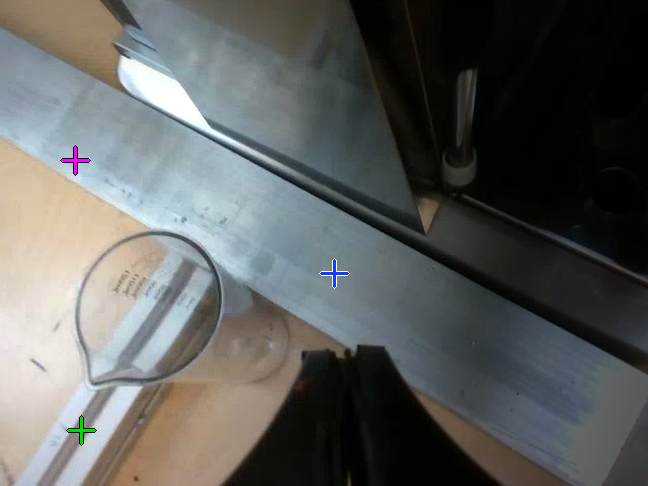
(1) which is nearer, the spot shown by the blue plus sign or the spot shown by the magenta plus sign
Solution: the spot shown by the blue plus sign
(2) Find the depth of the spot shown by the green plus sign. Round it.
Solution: 29 cm
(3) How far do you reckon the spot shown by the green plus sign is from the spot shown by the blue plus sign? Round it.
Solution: 14 cm
